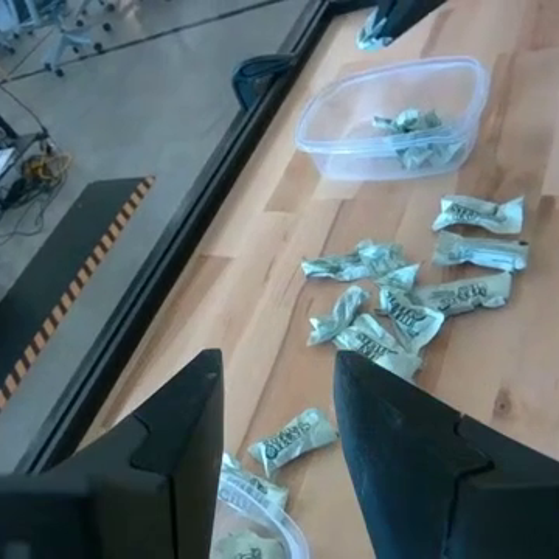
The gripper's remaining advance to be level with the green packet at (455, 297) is 0.193 metres.
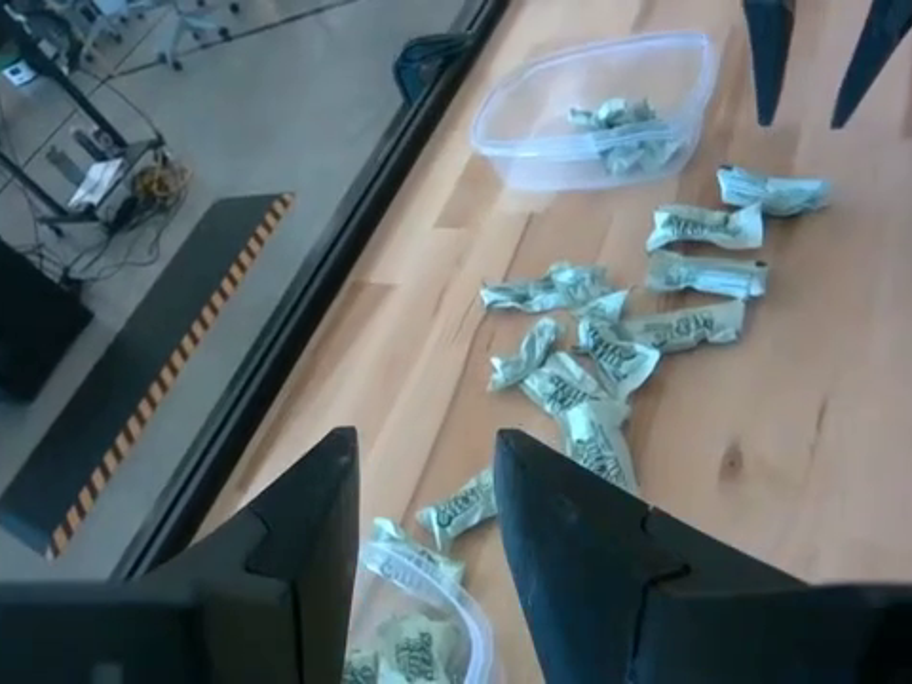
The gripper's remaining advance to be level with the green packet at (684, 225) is 0.240 metres.
